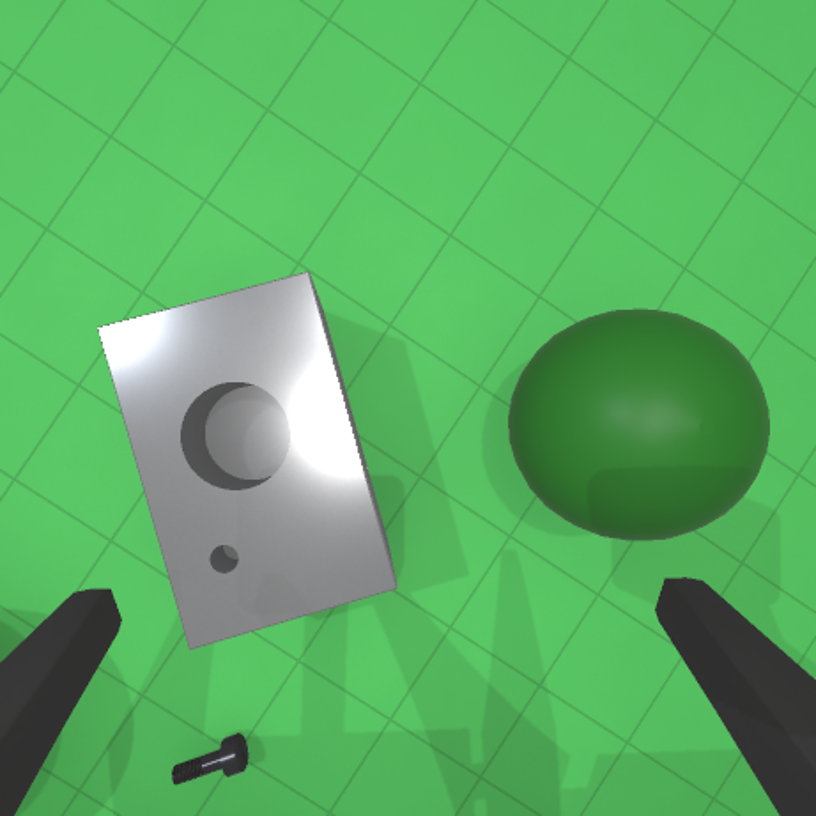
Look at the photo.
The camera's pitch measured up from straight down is 6 deg.
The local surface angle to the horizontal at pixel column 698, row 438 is 8 deg.
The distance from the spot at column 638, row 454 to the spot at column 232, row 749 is 0.158 m.
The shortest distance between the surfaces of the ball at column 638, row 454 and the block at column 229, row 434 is 0.044 m.
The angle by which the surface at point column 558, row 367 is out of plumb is 24 deg.
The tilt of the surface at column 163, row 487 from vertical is 90 deg.
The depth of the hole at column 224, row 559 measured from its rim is 0.012 m.
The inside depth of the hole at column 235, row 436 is 0.019 m.
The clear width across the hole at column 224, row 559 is 0.007 m.
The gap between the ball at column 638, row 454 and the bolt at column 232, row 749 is 0.130 m.
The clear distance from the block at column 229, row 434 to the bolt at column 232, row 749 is 0.050 m.
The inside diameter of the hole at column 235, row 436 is 0.028 m.
